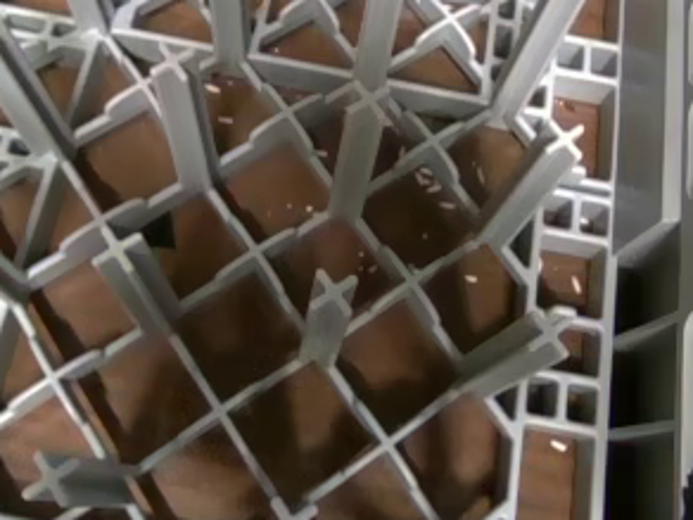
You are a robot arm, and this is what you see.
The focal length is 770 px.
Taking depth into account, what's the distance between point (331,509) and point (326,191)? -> 4.3 inches
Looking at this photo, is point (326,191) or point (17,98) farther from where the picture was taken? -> Point (326,191)
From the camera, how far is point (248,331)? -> 10.6 inches
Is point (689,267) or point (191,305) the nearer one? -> Point (689,267)
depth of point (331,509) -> 10.2 inches
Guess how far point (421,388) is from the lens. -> 10.7 inches
